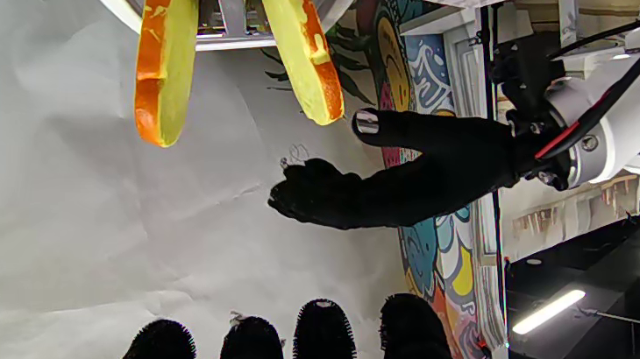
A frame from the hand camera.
3D distance between the point at (52, 124) and the point at (444, 252) (cm): 98.4
3D distance between the point at (451, 297) and the point at (352, 259) (cm): 39.1
3D distance between the point at (608, 280) and the point at (276, 168) (cm): 446.8
